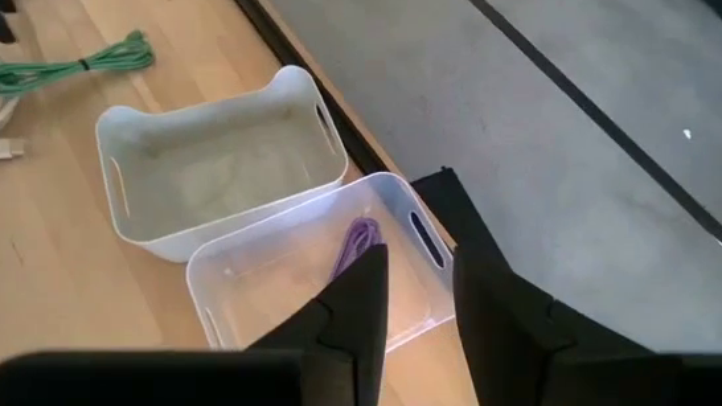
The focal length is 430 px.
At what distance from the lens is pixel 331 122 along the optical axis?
40.0 cm

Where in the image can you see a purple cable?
(357, 245)

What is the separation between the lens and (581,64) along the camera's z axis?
1763 millimetres

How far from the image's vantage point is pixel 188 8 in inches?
21.62

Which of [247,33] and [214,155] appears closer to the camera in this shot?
[214,155]

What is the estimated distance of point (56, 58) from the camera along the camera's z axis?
0.50m

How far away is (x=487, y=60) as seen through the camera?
1.71 meters

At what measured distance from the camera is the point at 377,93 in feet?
5.17

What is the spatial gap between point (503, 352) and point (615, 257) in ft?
5.14

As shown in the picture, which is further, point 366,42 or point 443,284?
point 366,42

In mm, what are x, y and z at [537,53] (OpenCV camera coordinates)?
(750, -633, 1761)

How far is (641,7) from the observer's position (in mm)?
1979

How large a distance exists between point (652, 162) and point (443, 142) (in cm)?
83.1

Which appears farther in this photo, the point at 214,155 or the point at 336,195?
the point at 214,155

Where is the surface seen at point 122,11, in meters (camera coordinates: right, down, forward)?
(-0.294, -0.237, 0.537)

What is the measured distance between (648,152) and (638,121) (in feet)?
0.49

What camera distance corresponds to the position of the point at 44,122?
1.518 ft

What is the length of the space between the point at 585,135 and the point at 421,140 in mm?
658
